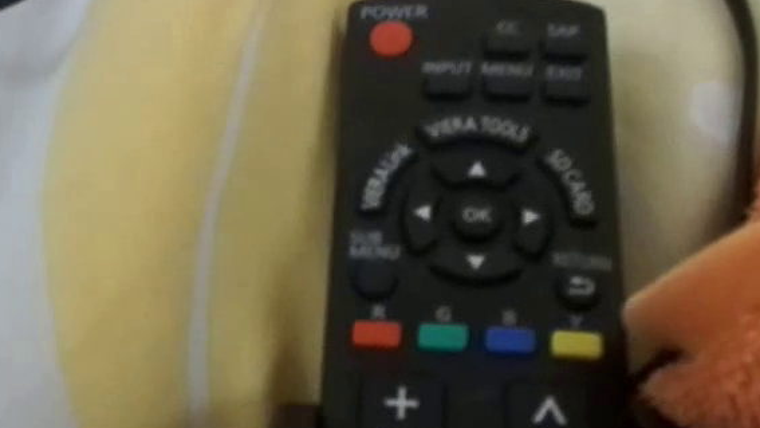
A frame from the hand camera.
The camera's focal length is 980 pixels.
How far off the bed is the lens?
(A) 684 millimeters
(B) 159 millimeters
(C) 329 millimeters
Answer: (B) 159 millimeters
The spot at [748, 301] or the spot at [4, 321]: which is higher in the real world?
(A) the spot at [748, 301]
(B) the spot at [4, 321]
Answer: (A) the spot at [748, 301]
